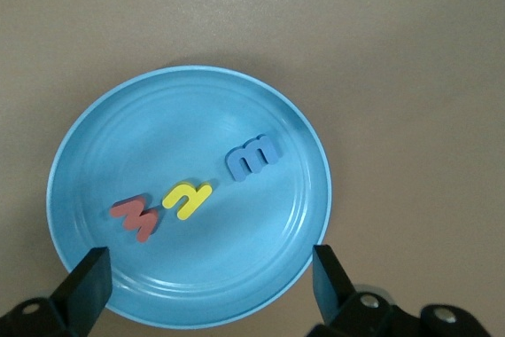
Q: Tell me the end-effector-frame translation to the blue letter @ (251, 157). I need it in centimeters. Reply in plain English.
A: The fingertips will meet the blue letter @ (251, 157) after a gripper-frame move of 2.4 cm to the right, 2.6 cm up and 9.0 cm forward.
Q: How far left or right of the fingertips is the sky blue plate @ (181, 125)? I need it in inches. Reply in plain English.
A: The side offset from the fingertips to the sky blue plate @ (181, 125) works out to 1.1 in to the left.
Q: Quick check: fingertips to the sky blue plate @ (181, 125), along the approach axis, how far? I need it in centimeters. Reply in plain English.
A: Looking down the gripper's axis, the fingertips are behind the sky blue plate @ (181, 125) by 8.9 cm.
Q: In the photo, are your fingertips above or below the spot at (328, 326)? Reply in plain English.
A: The fingertips appear above the spot at (328, 326) in the photo.
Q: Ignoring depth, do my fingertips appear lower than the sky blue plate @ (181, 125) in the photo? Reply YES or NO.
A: YES.
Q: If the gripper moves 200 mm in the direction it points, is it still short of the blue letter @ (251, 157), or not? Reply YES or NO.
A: NO.
